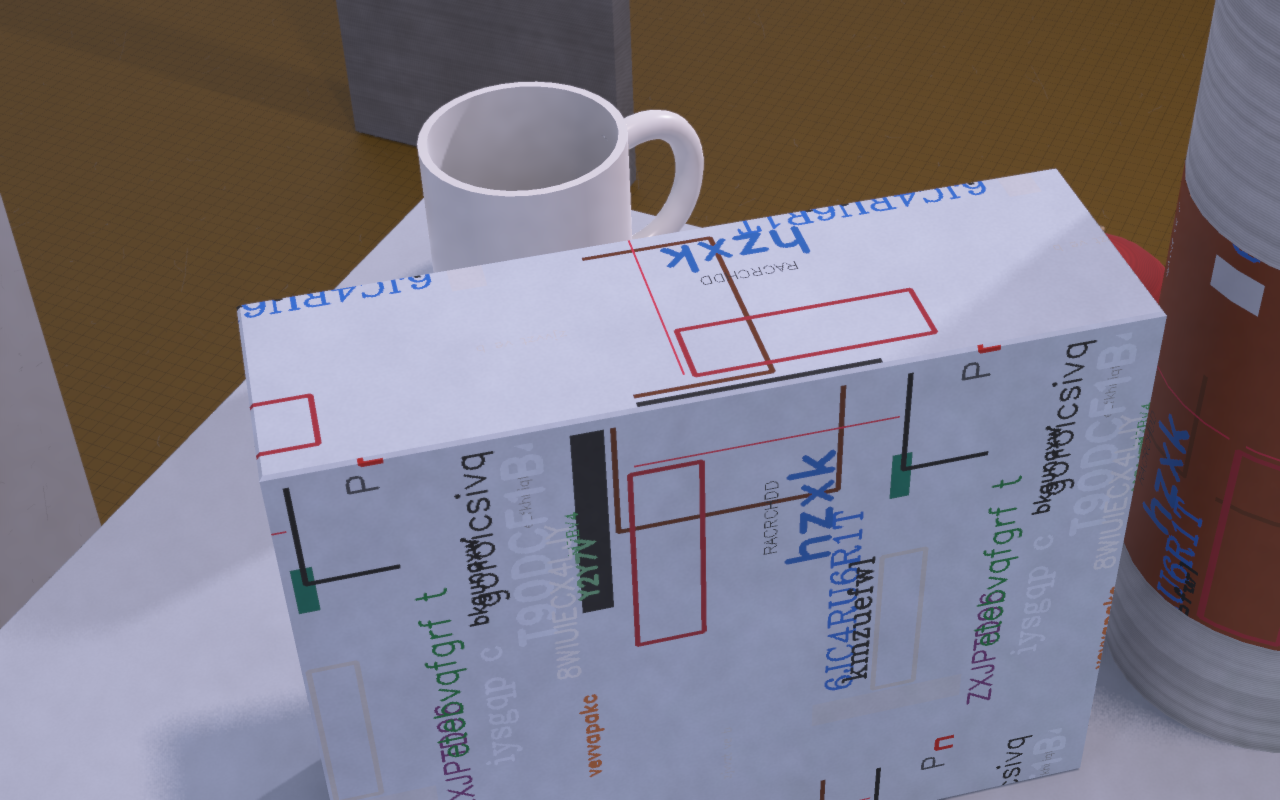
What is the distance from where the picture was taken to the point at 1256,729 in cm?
50.7

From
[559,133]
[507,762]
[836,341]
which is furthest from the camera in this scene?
[559,133]

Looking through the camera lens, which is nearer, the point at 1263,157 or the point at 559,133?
the point at 1263,157

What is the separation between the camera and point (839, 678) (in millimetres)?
460

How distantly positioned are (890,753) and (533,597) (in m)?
0.12

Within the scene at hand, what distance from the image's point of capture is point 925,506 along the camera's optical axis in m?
0.43

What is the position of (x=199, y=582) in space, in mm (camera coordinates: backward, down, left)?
(-573, 56, 134)

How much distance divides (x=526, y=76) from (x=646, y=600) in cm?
167.0

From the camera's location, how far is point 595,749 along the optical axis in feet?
1.49

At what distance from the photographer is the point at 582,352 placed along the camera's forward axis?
1.323 feet

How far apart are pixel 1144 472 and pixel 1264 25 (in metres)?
0.14

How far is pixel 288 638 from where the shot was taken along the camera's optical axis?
1.819 ft

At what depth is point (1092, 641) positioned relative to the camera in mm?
475

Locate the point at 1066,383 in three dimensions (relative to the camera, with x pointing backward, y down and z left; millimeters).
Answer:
(-414, -4, -94)

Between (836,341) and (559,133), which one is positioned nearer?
(836,341)

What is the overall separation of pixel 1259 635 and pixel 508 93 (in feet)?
0.98

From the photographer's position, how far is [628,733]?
45.4 cm

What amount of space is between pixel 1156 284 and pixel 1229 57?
0.18 metres

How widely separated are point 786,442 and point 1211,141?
0.400 feet

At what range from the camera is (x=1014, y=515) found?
437 mm

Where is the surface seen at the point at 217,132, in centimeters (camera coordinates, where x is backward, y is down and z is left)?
(-222.4, -31.7, 50.0)

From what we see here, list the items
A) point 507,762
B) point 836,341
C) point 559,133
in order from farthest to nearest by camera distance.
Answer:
point 559,133
point 507,762
point 836,341

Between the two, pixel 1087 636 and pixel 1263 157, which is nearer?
pixel 1263 157
